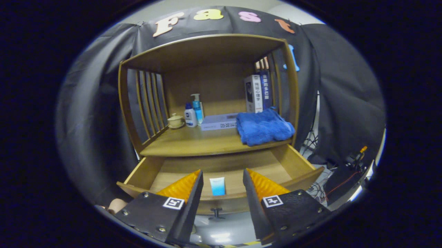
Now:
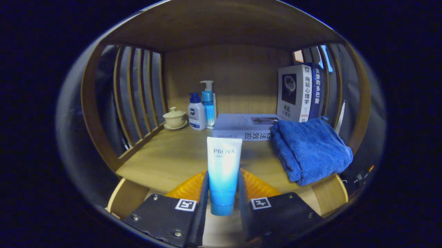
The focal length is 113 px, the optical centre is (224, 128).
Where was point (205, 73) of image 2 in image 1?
[194, 88]
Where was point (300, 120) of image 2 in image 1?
[256, 112]
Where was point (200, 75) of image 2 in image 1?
[190, 90]
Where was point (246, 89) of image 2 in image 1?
[222, 96]
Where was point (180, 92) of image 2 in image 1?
[177, 103]
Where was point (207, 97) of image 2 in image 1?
[196, 104]
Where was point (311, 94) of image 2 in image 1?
[261, 93]
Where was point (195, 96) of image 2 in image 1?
[188, 105]
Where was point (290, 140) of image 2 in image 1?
[241, 121]
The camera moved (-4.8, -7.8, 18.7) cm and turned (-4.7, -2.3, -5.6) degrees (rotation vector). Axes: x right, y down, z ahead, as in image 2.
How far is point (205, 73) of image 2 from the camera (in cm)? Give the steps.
In image 1: (194, 88)
Lens distortion: too large to triangulate
Depth ≈ 38.1 cm
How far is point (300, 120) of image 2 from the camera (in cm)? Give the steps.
In image 1: (256, 112)
Lens distortion: too large to triangulate
Depth ≈ 26.9 cm
